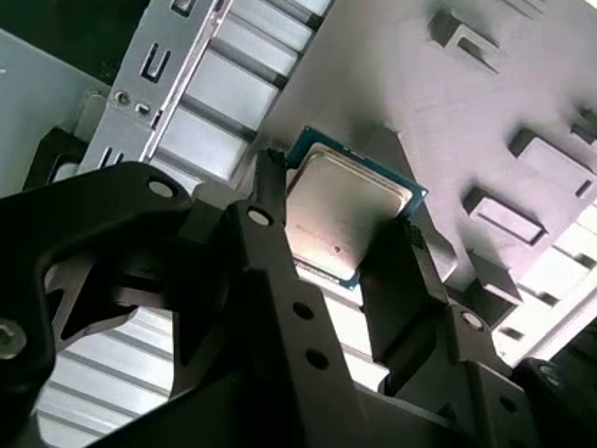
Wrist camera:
In terms of depth, which comes first from the camera: pixel (161, 61) or pixel (533, 286)?
pixel (161, 61)

In terms of depth, which comes first from the camera: pixel (155, 270) or pixel (92, 109)?
pixel (155, 270)

In terms of depth, which comes first from the camera: pixel (429, 138) or pixel (554, 398)?
pixel (554, 398)

Determine the distance from pixel (161, 61) to pixel (214, 315). [centimetres] A rough figure will do. Just the number.
10

